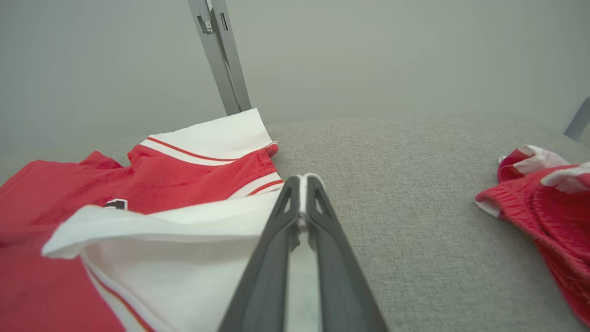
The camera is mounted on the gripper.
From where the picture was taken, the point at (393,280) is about 14 cm away.
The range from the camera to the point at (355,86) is 58 cm.
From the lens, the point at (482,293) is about 13 cm away.
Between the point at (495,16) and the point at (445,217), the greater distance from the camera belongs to the point at (495,16).
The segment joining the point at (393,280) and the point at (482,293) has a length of 5 cm.
